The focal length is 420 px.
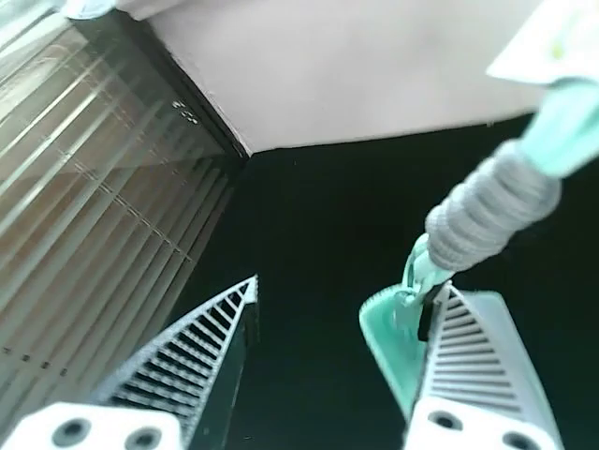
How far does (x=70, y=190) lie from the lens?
42.7cm

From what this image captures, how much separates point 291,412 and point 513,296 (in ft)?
0.68

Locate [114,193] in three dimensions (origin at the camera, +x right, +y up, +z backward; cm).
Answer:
(-19.4, 2.9, -47.1)

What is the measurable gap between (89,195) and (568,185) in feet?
1.52

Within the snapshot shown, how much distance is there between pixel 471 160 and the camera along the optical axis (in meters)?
0.44

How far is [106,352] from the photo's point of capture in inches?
17.03

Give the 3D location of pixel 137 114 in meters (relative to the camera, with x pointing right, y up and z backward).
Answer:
(-0.178, 0.122, -0.497)

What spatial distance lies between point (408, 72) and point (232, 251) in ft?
0.95

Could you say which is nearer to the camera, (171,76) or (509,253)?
(509,253)

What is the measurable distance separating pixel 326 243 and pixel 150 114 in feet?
0.86

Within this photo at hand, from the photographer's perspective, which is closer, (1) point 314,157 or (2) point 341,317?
(2) point 341,317

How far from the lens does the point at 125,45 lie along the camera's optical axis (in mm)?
472

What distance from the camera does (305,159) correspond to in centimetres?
53.9

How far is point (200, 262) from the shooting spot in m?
0.51

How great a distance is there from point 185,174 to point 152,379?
48.3 cm

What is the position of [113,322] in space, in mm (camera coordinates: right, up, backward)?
(-183, -107, -443)

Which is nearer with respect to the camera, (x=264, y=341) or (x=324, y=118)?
(x=264, y=341)

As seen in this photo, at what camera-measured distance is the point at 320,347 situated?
39.0 centimetres

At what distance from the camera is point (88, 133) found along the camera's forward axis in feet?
1.45

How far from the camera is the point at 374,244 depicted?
0.43 m

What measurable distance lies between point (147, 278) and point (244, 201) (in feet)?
0.49
